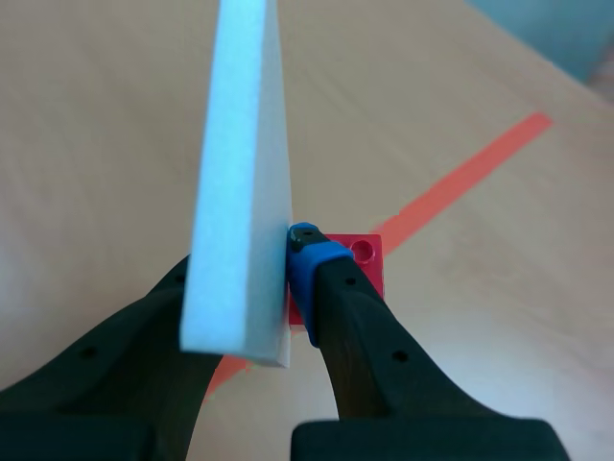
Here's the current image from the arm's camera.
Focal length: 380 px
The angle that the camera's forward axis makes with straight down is 31°.
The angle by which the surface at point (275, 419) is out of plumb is 90°.
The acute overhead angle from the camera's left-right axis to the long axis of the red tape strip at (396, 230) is 40°.
